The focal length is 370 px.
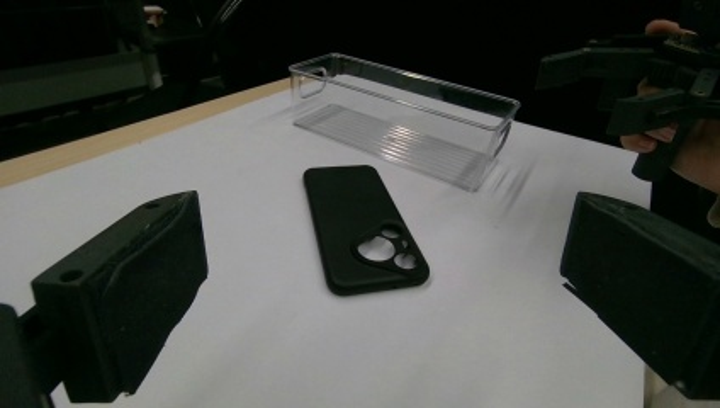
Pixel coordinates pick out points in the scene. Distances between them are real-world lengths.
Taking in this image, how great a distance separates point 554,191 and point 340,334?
0.30m

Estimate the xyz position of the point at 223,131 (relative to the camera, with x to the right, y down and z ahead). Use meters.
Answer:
(-0.169, -0.090, 0.454)

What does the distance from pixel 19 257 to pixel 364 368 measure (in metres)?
0.26

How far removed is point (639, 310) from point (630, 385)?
0.22 m

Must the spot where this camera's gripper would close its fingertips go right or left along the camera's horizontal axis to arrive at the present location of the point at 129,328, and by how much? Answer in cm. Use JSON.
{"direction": "left", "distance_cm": 4.7}

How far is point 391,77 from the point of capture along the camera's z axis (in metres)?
0.49

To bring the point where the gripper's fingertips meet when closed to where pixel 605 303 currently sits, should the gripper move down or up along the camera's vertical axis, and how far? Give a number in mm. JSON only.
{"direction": "down", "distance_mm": 18}

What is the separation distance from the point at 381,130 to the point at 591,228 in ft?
1.28

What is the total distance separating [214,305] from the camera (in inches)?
9.69

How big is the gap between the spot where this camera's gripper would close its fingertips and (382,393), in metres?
0.14

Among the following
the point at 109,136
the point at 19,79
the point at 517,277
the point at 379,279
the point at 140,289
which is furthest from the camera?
the point at 19,79

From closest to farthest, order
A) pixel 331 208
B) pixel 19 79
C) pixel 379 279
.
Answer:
pixel 379 279, pixel 331 208, pixel 19 79

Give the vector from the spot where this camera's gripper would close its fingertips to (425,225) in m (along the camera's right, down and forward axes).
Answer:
(0.049, 0.017, 0.223)

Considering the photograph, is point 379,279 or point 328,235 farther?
point 328,235

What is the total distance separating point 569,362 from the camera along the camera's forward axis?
0.23 m

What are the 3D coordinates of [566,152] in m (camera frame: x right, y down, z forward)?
(0.272, -0.069, 0.483)

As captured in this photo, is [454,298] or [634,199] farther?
[634,199]

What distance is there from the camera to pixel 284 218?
32.8cm

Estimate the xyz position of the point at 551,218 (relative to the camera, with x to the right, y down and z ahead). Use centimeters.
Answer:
(18.7, 1.4, 36.1)

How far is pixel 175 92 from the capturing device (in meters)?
1.15

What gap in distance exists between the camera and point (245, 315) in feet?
0.80

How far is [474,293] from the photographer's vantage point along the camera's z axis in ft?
0.90

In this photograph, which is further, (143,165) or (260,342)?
(143,165)

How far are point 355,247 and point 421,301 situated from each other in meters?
0.06

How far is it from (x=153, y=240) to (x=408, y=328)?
206 millimetres

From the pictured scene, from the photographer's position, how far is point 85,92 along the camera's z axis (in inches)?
59.07

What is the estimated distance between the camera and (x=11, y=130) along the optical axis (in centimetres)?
164.6
